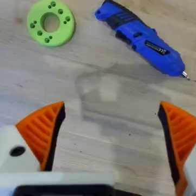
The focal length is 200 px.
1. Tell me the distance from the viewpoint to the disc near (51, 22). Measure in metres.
About 0.403 metres.
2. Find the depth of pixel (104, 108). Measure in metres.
The depth is 0.434 metres.
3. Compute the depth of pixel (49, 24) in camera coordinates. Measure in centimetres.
40.4 centimetres or so.
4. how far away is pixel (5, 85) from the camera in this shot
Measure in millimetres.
Estimated at 423 millimetres.
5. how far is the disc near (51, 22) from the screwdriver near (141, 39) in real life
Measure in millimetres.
About 184 millimetres, straight-line.
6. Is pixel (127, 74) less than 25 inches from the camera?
Yes
